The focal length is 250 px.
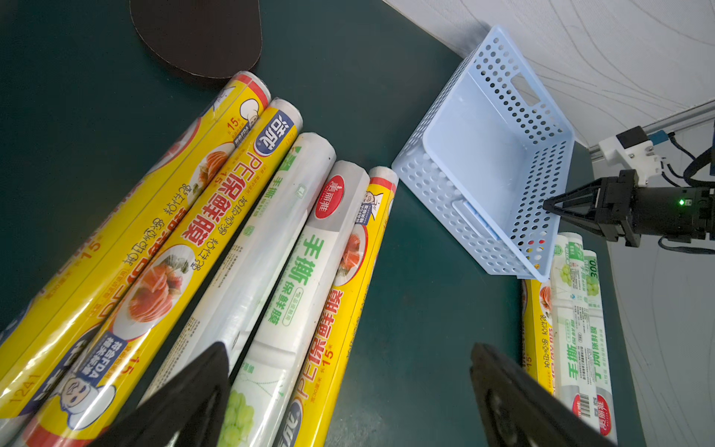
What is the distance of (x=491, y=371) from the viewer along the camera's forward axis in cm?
8.5

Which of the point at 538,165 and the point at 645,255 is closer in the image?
the point at 538,165

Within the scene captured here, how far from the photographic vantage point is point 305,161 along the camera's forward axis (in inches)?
9.97

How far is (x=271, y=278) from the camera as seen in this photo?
0.22 meters

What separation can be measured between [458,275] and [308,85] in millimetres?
329

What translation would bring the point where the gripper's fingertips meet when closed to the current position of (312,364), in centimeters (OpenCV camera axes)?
(-3.8, 7.9, 13.8)

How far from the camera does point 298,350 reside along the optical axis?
21.6cm

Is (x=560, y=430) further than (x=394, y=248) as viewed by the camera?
No

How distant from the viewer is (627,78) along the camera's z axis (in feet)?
1.73

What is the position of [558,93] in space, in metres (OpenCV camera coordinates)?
(0.472, -0.263, 0.577)

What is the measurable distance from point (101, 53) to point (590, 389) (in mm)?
733

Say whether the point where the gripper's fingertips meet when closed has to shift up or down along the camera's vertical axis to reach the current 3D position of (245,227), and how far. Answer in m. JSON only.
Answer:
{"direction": "up", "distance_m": 0.041}

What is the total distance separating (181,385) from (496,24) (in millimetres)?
596

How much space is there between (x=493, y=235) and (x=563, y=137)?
329mm

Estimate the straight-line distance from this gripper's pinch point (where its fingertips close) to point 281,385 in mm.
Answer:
146

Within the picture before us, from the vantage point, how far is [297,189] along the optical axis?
0.792 feet

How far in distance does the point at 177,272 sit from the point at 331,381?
156mm

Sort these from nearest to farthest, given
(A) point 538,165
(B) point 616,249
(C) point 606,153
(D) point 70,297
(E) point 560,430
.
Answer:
(E) point 560,430 < (D) point 70,297 < (C) point 606,153 < (A) point 538,165 < (B) point 616,249

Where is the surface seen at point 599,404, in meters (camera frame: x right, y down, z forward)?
(0.380, 0.273, 0.387)

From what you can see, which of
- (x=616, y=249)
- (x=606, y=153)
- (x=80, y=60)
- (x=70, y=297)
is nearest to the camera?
(x=70, y=297)

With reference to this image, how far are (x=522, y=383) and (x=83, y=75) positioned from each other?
364mm

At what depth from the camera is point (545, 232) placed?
1.256 ft

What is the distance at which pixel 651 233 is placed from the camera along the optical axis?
0.30 metres

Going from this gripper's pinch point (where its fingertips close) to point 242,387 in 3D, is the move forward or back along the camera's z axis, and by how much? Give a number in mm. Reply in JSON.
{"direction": "forward", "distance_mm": 103}

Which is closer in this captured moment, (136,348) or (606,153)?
(136,348)

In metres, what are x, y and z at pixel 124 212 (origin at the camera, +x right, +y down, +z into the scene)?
(-0.170, -0.002, 0.187)

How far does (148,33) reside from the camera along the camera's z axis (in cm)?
23.8
